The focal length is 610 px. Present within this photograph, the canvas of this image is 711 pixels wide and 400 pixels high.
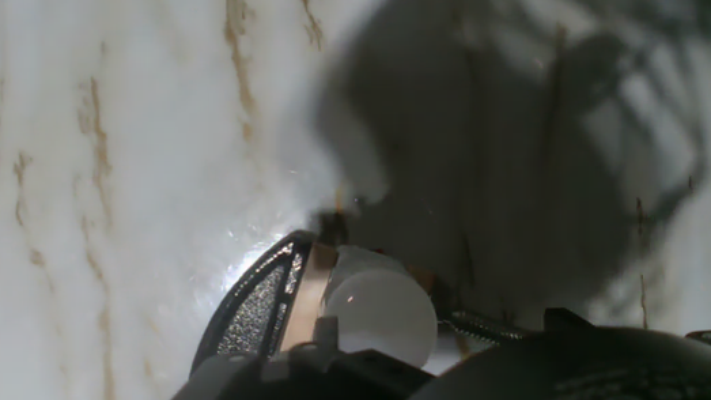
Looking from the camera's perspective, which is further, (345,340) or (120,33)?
(120,33)

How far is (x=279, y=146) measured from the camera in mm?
359

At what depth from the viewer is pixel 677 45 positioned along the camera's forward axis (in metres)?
0.372

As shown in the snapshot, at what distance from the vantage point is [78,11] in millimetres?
354

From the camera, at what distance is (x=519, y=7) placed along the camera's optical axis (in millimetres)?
367

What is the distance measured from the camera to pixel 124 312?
0.354m

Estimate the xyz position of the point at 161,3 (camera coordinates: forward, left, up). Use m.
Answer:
(0.357, 0.114, 0.116)

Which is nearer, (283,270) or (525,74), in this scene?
(283,270)

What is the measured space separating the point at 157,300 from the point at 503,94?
23.6cm

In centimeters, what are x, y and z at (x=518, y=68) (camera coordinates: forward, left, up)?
(36.7, -9.7, 7.8)

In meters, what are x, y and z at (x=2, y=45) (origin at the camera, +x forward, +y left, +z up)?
(0.352, 0.206, 0.090)

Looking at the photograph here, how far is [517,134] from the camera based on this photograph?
367 mm

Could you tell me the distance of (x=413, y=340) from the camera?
25.3 cm

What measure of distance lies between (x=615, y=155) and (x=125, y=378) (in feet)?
1.030

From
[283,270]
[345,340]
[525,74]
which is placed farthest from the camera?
[525,74]

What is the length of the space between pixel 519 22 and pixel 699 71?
111mm

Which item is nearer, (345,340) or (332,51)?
(345,340)

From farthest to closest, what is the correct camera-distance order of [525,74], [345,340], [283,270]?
[525,74] → [283,270] → [345,340]

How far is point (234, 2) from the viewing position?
1.177ft

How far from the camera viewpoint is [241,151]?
358 mm

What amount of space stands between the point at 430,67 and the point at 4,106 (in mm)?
250

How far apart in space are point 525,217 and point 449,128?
2.71 inches

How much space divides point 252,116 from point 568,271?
20.8 cm
